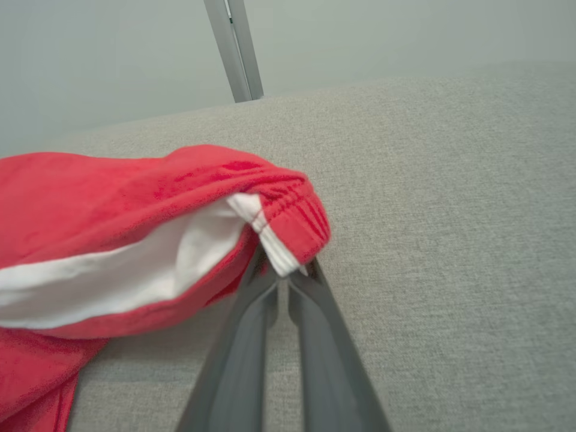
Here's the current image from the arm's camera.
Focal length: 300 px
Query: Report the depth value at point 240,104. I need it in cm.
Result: 38 cm
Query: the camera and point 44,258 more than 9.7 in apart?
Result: no
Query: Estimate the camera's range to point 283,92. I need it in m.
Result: 0.67 m
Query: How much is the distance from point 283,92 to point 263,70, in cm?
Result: 6 cm
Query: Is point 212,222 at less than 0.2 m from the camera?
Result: yes
